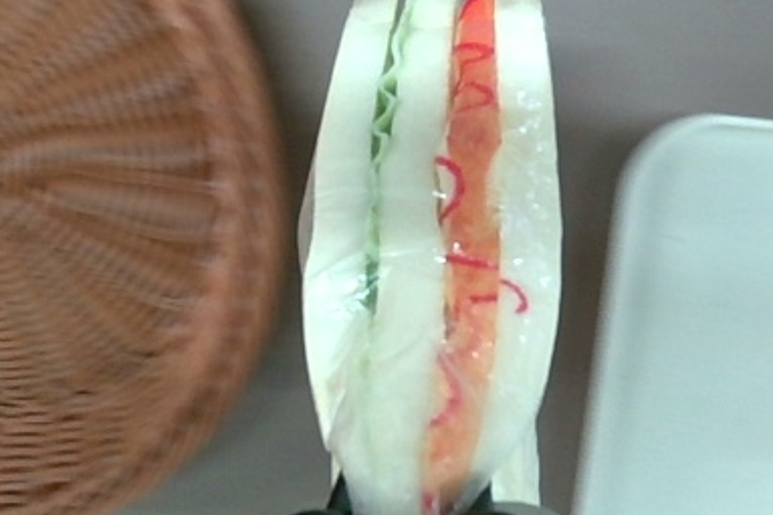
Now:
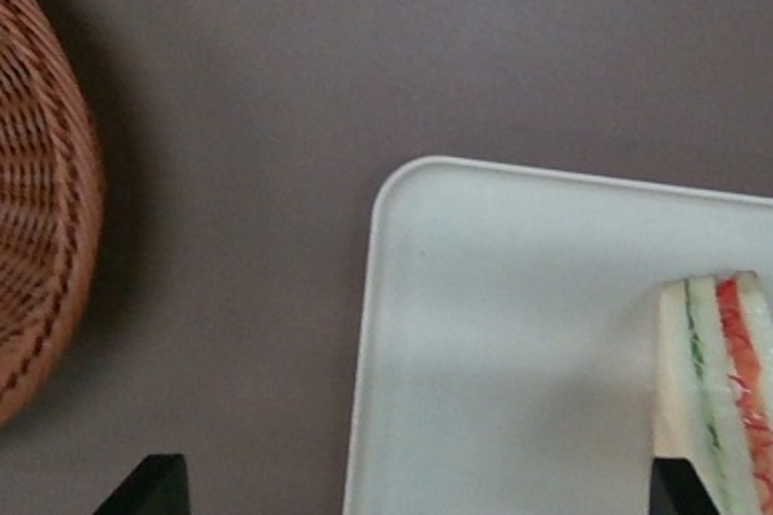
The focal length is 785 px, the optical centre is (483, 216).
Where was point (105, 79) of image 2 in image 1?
[250, 22]
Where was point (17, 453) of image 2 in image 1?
[154, 493]
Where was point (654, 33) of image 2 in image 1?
out of view
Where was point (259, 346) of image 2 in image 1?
hidden
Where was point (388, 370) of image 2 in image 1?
[628, 381]
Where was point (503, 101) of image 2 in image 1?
out of view
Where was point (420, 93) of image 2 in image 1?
[684, 31]
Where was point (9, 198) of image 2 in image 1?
[132, 188]
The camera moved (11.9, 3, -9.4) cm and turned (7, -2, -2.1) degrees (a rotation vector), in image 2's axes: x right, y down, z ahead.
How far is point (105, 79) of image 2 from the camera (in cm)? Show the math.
Match in image 1: (250, 22)
Lens distortion: small
Without the rotation = (250, 22) rotated by (-7, 2, 2.1) degrees = (290, 115)
Shift in x = 290 - 105 = 185 px
Pixels from centre = 290 - 483 = -193 px
Depth = (focal length * move right - pixels from centre * move ahead) / shift = (785 * 11.9 - (-193) * (-9.4)) / 185 = (9341.5 - 1814.2) / 185 = 7527.3 / 185 = 40.7 cm
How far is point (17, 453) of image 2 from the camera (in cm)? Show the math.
Match in image 1: (154, 493)
Lens distortion: small
Without the rotation = (154, 493) rotated by (-7, 2, 2.1) degrees = (158, 589)
Shift in x = 158 - 17 = 141 px
Pixels from centre = 158 - 483 = -325 px
Depth = (focal length * move right - pixels from centre * move ahead) / shift = (785 * 11.9 - (-325) * (-9.4)) / 141 = (9341.5 - 3055) / 141 = 6286.5 / 141 = 44.6 cm
